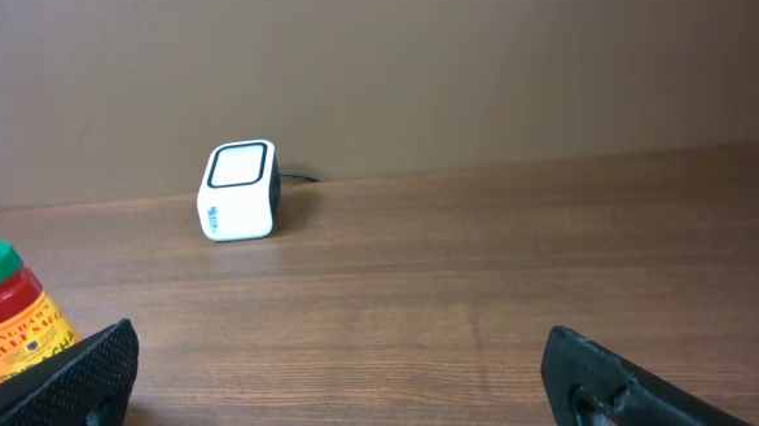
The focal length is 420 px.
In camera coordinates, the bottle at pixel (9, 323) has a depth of 23.3 cm.
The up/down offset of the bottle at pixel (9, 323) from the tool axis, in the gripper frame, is 9.3 cm down.
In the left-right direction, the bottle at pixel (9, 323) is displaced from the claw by 18.6 cm to the left.
